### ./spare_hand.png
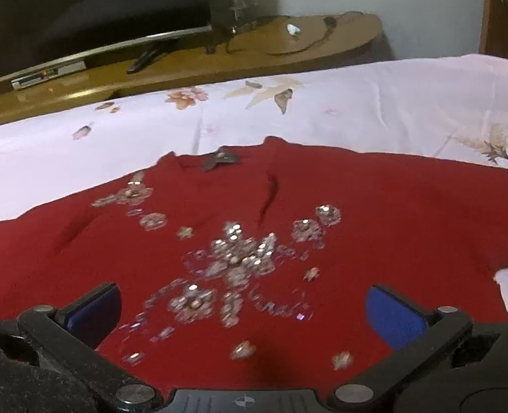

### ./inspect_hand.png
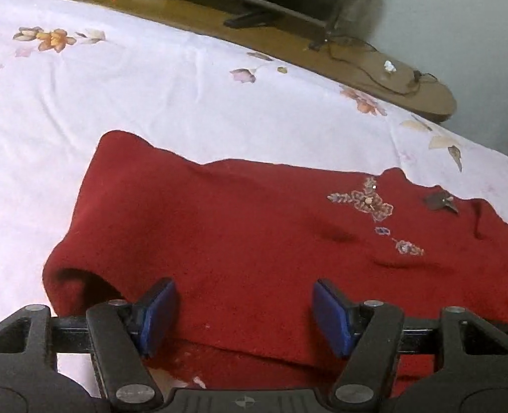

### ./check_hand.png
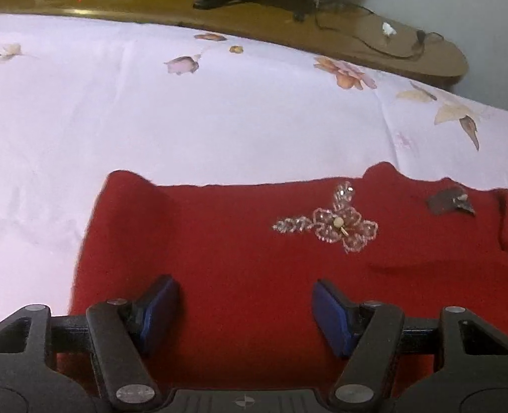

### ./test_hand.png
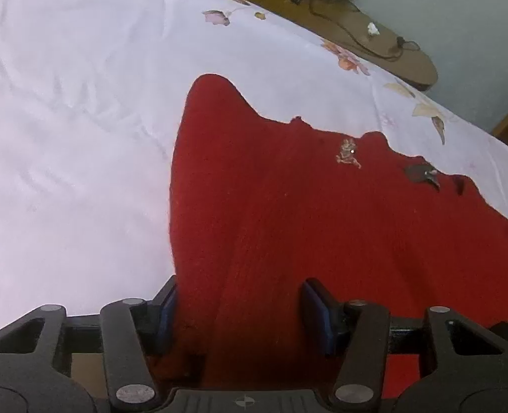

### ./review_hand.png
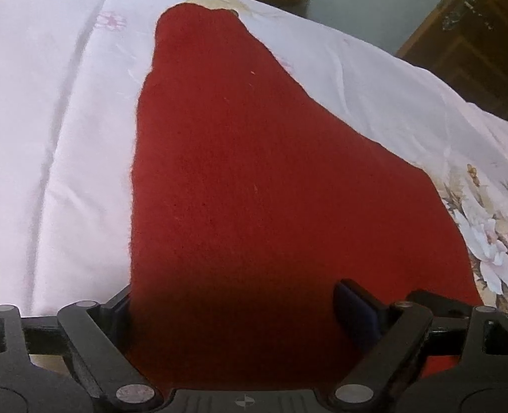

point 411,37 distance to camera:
1112 millimetres
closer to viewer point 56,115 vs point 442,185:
point 56,115
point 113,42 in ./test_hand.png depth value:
253 millimetres
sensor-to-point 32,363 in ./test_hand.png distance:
63 millimetres
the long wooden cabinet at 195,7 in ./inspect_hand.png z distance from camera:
838 millimetres
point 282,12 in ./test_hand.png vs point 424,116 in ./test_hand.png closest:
point 424,116 in ./test_hand.png
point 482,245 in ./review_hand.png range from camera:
342 millimetres
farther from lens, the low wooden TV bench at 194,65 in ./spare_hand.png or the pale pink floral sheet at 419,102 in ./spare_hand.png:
the low wooden TV bench
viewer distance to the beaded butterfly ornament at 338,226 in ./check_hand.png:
215 millimetres
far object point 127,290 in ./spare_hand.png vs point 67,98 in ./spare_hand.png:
point 67,98 in ./spare_hand.png
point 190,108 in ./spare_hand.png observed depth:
535 millimetres
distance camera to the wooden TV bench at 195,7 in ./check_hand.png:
691 millimetres
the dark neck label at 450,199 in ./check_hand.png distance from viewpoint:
253 millimetres
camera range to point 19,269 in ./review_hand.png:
137 millimetres
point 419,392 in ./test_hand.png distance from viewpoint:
59 millimetres
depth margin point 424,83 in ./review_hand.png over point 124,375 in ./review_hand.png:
455 millimetres
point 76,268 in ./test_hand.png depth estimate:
148 millimetres
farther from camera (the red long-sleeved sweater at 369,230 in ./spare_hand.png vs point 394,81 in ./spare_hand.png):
point 394,81 in ./spare_hand.png
